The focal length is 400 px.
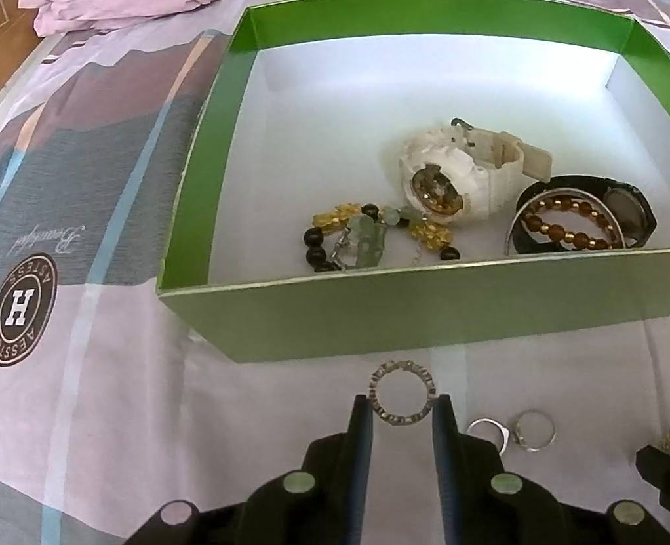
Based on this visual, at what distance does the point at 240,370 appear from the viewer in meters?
0.178

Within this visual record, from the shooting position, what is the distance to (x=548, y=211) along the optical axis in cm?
19.7

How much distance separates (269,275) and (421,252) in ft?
0.252

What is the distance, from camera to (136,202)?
242 mm

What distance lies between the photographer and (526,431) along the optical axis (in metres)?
0.148

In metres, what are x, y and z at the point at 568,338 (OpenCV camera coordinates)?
(0.109, 0.030, 0.165)

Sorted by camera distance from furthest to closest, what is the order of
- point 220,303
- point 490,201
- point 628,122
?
point 628,122 → point 490,201 → point 220,303

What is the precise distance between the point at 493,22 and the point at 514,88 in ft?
0.181

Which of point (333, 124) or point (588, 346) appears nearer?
point (588, 346)

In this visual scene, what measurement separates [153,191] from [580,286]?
246 millimetres

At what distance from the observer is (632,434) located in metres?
0.136

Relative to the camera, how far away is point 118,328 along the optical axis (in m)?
0.199

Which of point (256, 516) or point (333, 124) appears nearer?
point (256, 516)

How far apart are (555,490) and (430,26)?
279 mm

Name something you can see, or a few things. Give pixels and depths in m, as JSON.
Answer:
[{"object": "bed sheet", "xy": [73, 413], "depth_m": 0.178}, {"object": "green box", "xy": [467, 308], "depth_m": 0.136}]

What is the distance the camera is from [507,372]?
162 mm

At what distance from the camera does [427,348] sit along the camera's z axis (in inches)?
6.81

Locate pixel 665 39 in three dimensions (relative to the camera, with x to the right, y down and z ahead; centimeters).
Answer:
(38.9, -31.0, 31.0)
